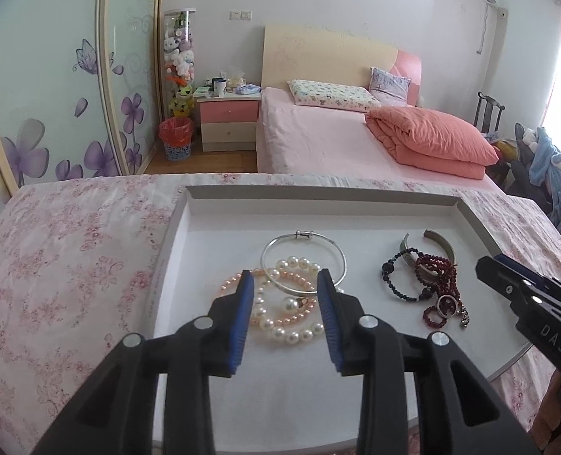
What's the distance between the point at column 122, row 186 and the point at column 278, row 213, in inches? A rough figure will do. Use a full sentence.
=> Taking depth into account, the point at column 122, row 186 and the point at column 278, row 213 are 8 inches apart.
depth from camera for the point at column 278, row 213
Give it in inches. A rough figure will do. Use a full sentence.
=> Along the camera's viewing axis, the point at column 278, row 213 is 9 inches out.
Work out whether the point at column 122, row 186 or the point at column 216, row 350 is the more distant one. Use a full sentence.
=> Comparing the point at column 122, row 186 with the point at column 216, row 350, the object at greater depth is the point at column 122, row 186.
Judging from the image, how far is the point at column 286, row 384 from the point at column 211, row 122, in inches? A rough figure will do. Use a full sentence.
=> The distance separating the point at column 286, row 384 and the point at column 211, row 122 is roughly 71 inches.
Does the point at column 463, row 304 appear deeper in the image than the point at column 286, row 384? Yes or no?
=> yes
How far is the point at column 211, row 122 from me, looking through this camera, in inches? A rough figure will do. Use a full sentence.
=> From where the picture was taken, the point at column 211, row 122 is about 64 inches away.
the camera and the point at column 240, row 152 more than 100 inches apart? Yes or no?
=> no
I need the actual distance from the point at column 216, row 350 to the point at column 463, row 304, not the on-screen one. Give it in inches. A rough figure will do. Use a full sentence.
=> The point at column 216, row 350 and the point at column 463, row 304 are 9 inches apart.
